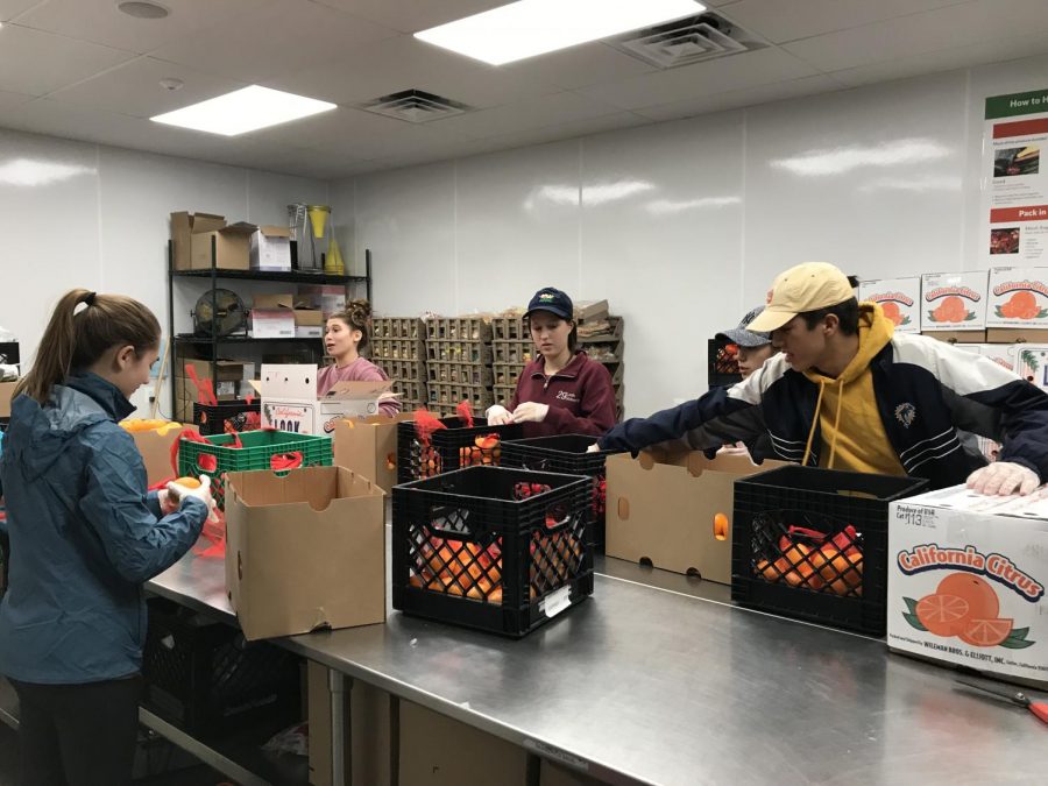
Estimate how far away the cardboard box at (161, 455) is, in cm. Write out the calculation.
Edges: (153, 429), (153, 487)
True size: about 18.5 cm
Size in the image = 487 - 429 = 58 px
Focal length: about 820 px
Distance = focal length * true size / size in the image = 820 * 18.5 / 58 = 261.6 cm
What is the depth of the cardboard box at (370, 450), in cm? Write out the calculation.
Edges: (386, 417), (386, 494)
True size: about 24.3 cm
Size in the image = 494 - 417 = 77 px
Distance = focal length * true size / size in the image = 820 * 24.3 / 77 = 258.8 cm
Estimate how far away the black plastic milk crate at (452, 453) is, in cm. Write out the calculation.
Edges: (396, 451), (522, 437)
True size: about 36.8 cm
Size in the image = sqrt((522 - 396)^2 + (451 - 437)^2) = 127 px
Distance = focal length * true size / size in the image = 820 * 36.8 / 127 = 237.6 cm
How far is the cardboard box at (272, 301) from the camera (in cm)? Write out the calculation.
Edges: (253, 302), (293, 302)
True size: about 29.7 cm
Size in the image = 293 - 253 = 40 px
Distance = focal length * true size / size in the image = 820 * 29.7 / 40 = 608.9 cm
